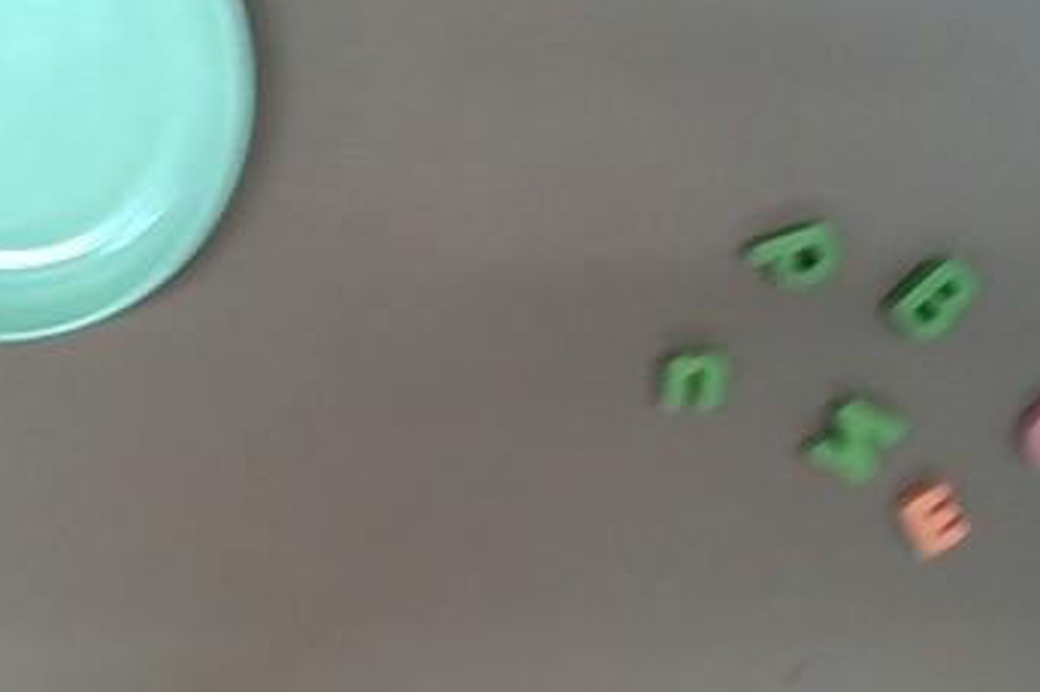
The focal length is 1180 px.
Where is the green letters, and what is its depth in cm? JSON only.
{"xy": [854, 436], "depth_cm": 50.9}
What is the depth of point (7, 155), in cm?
45.0
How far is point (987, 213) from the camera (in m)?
0.485
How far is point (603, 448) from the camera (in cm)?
51.4
